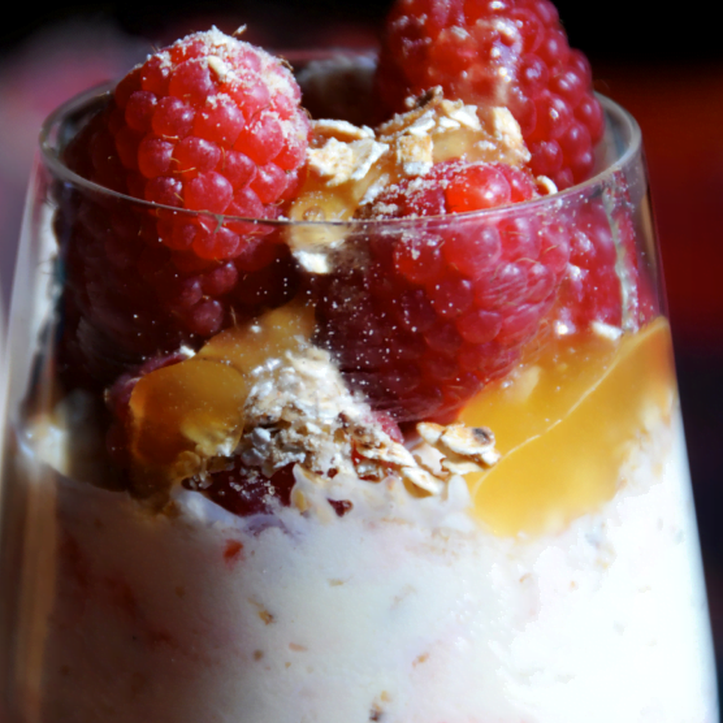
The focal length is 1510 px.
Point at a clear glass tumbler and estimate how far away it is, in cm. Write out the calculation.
Location: (343, 493)
Edge pixels: (5, 467), (692, 509)
Span in pixels = √((692 − 5)² + (509 − 467)²) = 688 px
Physical span ≈ 7.2 cm
Depth = focal length × physical span ÷ span in pixels = 1510 × 7.2 ÷ 688 = 15.8 cm
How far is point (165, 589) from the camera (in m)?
0.159
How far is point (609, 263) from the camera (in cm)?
16.7
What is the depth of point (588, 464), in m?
0.160
